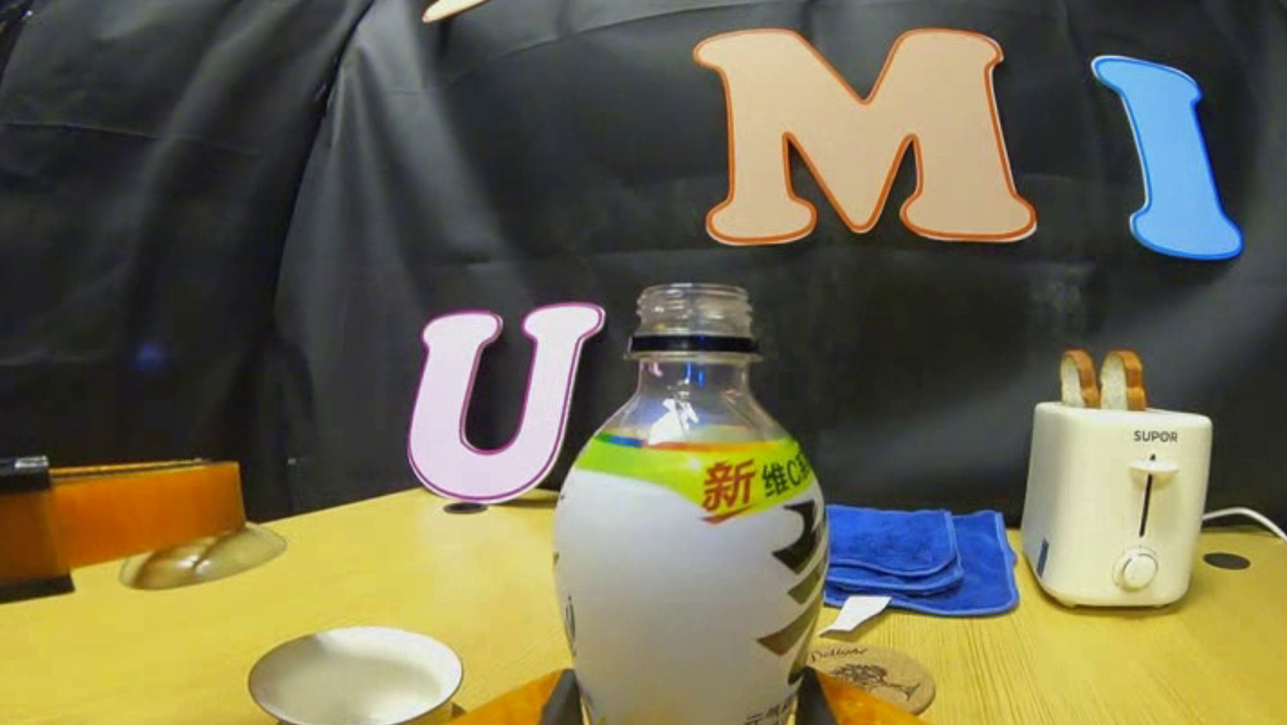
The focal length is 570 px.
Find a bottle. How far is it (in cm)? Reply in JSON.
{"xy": [687, 502], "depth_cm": 10.9}
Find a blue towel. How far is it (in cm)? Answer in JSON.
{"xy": [985, 597], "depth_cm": 41.4}
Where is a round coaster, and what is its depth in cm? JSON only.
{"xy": [880, 669], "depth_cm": 32.1}
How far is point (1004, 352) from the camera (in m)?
0.61
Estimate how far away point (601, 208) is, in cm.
72.6
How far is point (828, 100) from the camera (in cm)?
56.8
